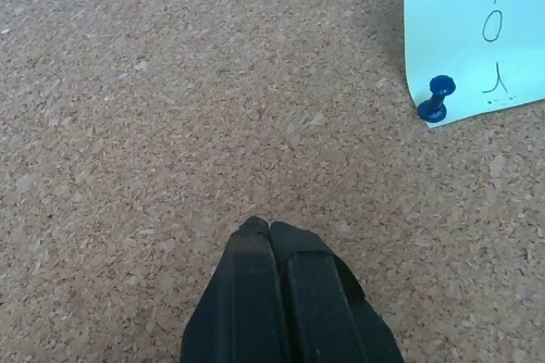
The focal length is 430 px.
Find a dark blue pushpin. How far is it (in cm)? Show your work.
Position in the image: (431, 111)
Edge pixels: (428, 120), (444, 75)
Size in pixels = √((444 - 428)² + (120 - 75)²) = 48 px
True size ≈ 1.3 cm
Distance from the camera = focal length · true size / size in pixels = 430 · 1.3 / 48 = 11.6 cm
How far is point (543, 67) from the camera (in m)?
0.133
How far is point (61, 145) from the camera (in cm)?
12.9
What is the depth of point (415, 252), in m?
0.104
